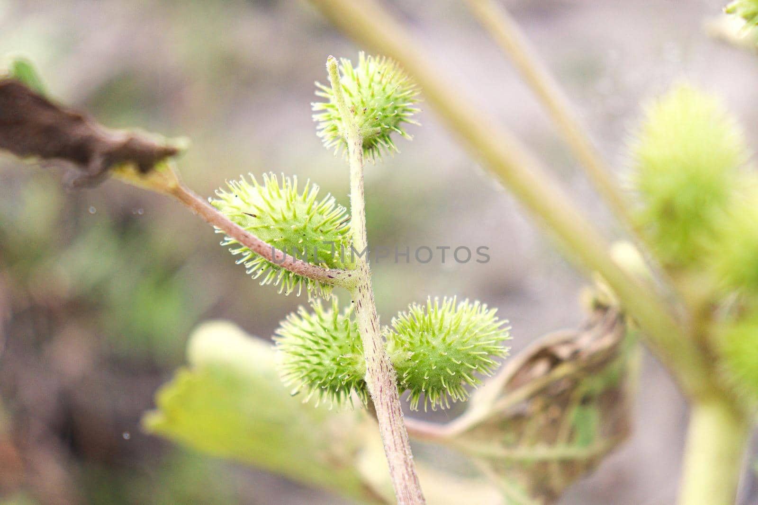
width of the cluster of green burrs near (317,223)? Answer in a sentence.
In reality, the cluster of green burrs near (317,223) is 3.6 cm wide.

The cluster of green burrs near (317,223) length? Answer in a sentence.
The length of the cluster of green burrs near (317,223) is about 5.2 cm.

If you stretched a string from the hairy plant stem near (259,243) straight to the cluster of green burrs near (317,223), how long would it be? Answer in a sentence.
Taking depth into account, the hairy plant stem near (259,243) and the cluster of green burrs near (317,223) are 1.5 cm apart.

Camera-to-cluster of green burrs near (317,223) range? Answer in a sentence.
As far as I can tell, the cluster of green burrs near (317,223) is 15.5 cm from the camera.

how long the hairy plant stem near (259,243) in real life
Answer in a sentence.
The longest measurement of the hairy plant stem near (259,243) is around 2.9 cm.

